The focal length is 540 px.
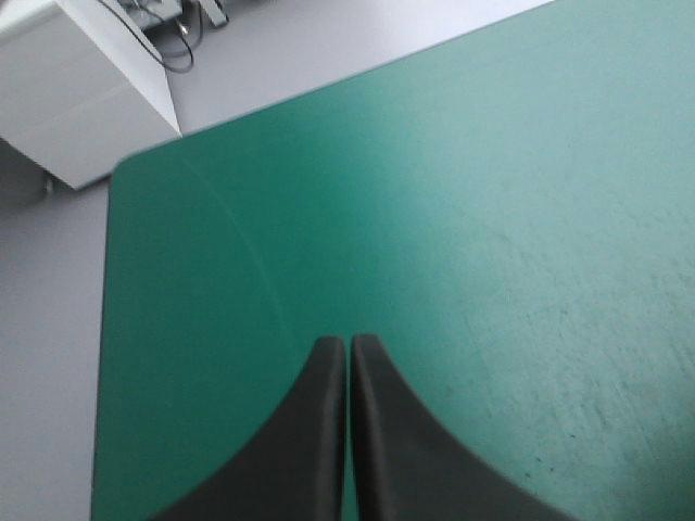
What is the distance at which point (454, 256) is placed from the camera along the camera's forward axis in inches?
17.14

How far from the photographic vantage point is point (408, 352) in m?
0.411

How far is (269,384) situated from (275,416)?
35.5 centimetres

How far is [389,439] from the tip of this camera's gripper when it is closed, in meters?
0.044

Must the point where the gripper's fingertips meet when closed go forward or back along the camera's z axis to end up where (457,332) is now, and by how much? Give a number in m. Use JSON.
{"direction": "forward", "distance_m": 0.289}

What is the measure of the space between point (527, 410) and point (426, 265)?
0.425 ft

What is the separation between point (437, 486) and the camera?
0.064 meters

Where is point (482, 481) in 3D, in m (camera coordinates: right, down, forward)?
(0.017, 0.030, 0.066)

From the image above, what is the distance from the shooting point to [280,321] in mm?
446

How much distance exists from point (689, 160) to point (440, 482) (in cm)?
45.4

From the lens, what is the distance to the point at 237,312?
458 mm

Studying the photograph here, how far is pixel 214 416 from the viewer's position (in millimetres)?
424

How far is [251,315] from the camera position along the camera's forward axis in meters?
0.454

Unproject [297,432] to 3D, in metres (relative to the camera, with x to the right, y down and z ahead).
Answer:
(-0.007, 0.029, 0.079)

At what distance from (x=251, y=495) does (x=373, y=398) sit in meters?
0.030

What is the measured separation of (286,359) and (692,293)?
0.302 meters

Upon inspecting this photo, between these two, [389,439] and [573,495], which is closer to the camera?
[389,439]

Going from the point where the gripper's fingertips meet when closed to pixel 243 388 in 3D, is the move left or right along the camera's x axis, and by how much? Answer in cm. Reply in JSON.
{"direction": "left", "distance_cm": 8.0}

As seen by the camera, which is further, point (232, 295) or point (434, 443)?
point (232, 295)

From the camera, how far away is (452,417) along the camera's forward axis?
1.266ft

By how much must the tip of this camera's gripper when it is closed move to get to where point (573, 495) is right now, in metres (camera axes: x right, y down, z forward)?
(0.148, 0.139, 0.232)

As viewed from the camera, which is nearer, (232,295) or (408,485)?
(408,485)

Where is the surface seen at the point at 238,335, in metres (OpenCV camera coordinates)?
(-0.087, 0.086, 0.449)

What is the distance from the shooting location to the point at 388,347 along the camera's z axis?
0.417 metres

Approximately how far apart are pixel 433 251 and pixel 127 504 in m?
0.306
